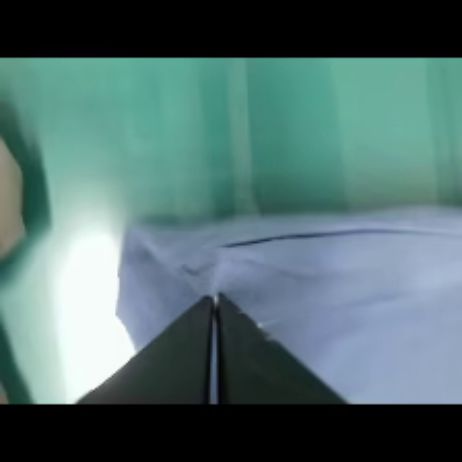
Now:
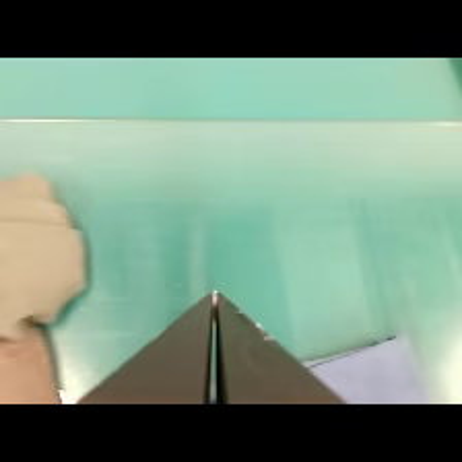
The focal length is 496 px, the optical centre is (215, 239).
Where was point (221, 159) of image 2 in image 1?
out of view
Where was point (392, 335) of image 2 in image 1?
out of view
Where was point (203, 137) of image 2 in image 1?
out of view
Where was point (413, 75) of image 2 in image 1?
out of view
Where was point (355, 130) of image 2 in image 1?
out of view
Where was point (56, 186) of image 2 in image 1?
out of view
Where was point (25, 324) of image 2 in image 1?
out of view
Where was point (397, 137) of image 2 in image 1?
out of view
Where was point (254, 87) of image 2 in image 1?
out of view
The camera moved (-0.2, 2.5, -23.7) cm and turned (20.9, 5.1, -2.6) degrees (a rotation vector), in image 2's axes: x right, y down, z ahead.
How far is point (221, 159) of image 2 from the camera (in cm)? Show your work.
Match in image 1: out of view, so can't triangulate
Depth ≈ 67.8 cm
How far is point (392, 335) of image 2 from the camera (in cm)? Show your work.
Match in image 1: out of view, so can't triangulate
Depth ≈ 61.4 cm
